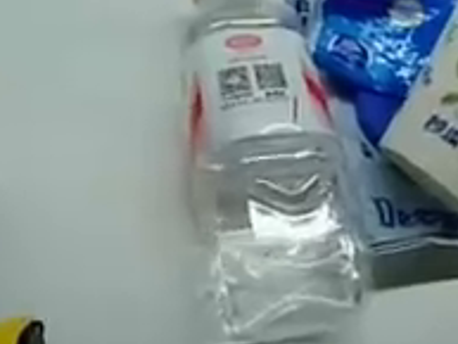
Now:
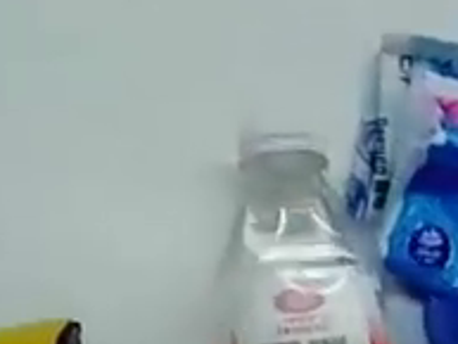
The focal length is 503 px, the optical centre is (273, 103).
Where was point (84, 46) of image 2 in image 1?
out of view
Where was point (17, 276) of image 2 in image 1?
[14, 106]
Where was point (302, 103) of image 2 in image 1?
out of view
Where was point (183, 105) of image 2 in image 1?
out of view
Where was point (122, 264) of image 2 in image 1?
[102, 87]
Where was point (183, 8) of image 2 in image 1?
out of view
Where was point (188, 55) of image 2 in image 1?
out of view
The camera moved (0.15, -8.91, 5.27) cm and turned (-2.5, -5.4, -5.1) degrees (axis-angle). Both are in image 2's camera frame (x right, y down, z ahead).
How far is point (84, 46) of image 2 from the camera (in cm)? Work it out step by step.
Match in image 1: out of view, so can't triangulate
Depth by eye ≈ 24.0 cm
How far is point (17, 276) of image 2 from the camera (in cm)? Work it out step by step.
Match in image 1: (14, 106)
Lens distortion: too large to triangulate
Depth by eye ≈ 17.8 cm
